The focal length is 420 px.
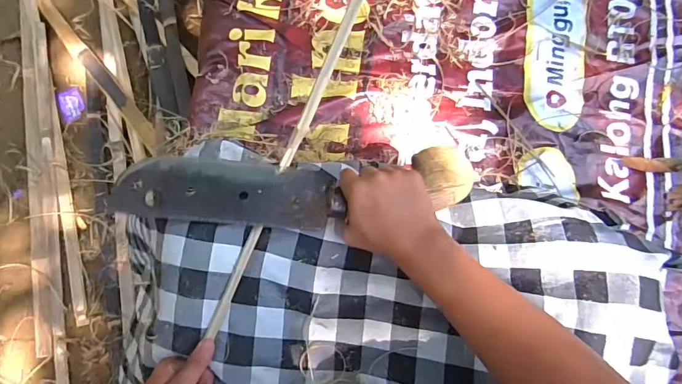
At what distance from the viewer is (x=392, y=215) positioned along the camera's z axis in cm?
41.1

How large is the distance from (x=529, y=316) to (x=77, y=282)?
3.372ft

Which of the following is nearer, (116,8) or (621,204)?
(621,204)

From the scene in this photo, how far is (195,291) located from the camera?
17.03 inches

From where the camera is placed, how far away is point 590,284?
1.366 feet

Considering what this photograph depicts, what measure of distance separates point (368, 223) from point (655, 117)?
58.1 centimetres

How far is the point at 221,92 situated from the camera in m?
0.670

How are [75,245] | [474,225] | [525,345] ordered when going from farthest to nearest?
1. [75,245]
2. [474,225]
3. [525,345]

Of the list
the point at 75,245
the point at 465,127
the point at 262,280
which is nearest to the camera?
the point at 262,280

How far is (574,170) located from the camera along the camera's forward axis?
0.669 meters

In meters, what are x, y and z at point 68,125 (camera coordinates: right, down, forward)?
(-0.686, -0.168, 1.065)

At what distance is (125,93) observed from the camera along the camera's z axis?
95.9 centimetres

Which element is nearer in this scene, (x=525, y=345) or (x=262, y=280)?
(x=525, y=345)

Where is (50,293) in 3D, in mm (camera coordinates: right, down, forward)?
(-686, 240, 1000)

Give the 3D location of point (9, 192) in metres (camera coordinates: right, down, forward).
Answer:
(-0.795, 0.002, 1.017)

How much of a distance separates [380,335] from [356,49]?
43.9cm

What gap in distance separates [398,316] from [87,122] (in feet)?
3.208

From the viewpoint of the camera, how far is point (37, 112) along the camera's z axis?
3.425 ft

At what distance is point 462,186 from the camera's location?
468 millimetres

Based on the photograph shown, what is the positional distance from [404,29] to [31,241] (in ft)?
3.219

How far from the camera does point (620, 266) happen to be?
0.426 metres

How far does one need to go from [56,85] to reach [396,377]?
109.1 cm

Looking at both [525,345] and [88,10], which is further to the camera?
[88,10]
